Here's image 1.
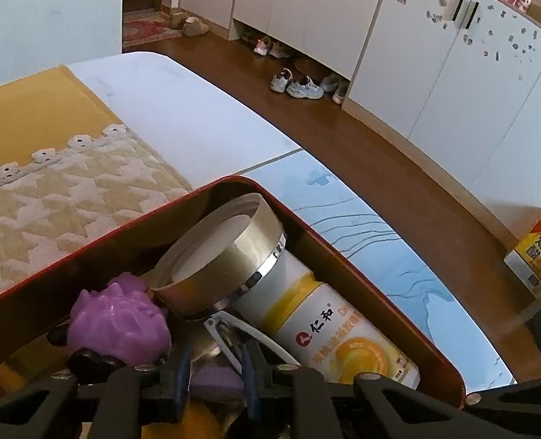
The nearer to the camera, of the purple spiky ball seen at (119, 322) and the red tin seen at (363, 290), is the purple spiky ball.
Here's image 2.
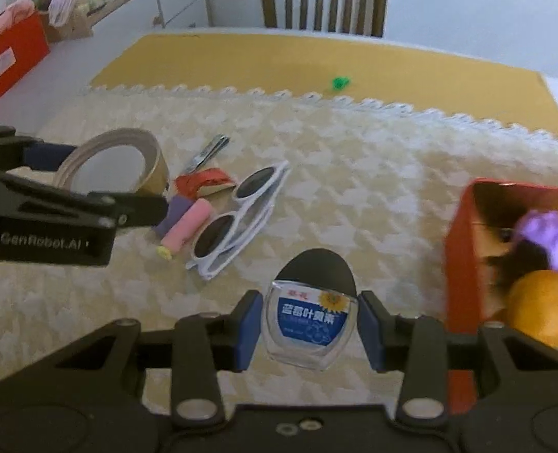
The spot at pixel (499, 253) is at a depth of 271 millimetres.
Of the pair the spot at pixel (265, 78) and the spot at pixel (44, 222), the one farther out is the spot at pixel (265, 78).
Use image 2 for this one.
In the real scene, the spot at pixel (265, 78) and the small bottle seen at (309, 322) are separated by 392 millimetres, point to point.
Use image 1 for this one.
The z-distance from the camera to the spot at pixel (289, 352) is 178 millimetres.
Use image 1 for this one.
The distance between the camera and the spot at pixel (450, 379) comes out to 163 millimetres.
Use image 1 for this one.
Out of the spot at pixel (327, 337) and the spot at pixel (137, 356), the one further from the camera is the spot at pixel (327, 337).
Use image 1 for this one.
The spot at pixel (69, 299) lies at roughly 169 millimetres from the camera.
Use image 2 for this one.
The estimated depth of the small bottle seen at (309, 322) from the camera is 138 millimetres.
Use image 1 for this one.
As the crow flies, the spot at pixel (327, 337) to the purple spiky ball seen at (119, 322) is 97 millimetres.
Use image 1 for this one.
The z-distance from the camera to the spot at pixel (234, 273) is 166 millimetres.
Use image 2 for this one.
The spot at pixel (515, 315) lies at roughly 201 millimetres from the camera.
